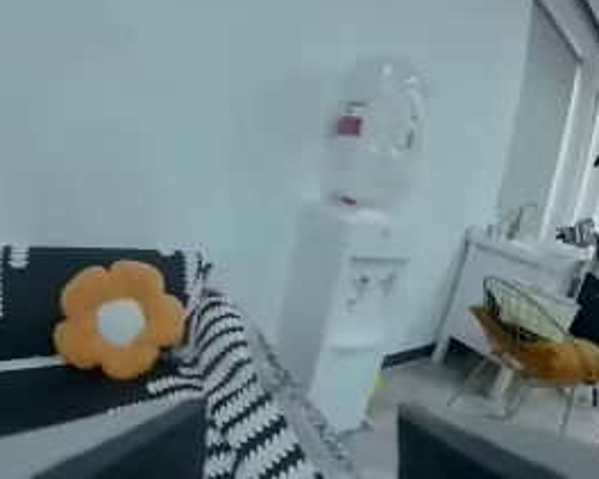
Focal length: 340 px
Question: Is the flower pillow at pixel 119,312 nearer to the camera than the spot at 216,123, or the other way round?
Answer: Pretty sure it's the flower pillow at pixel 119,312.

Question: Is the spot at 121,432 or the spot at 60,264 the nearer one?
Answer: The spot at 121,432 is closest.

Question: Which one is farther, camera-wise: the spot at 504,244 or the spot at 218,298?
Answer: The farther one is the spot at 504,244.

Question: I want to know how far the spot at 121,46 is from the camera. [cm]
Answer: I'd estimate 76.0 cm.

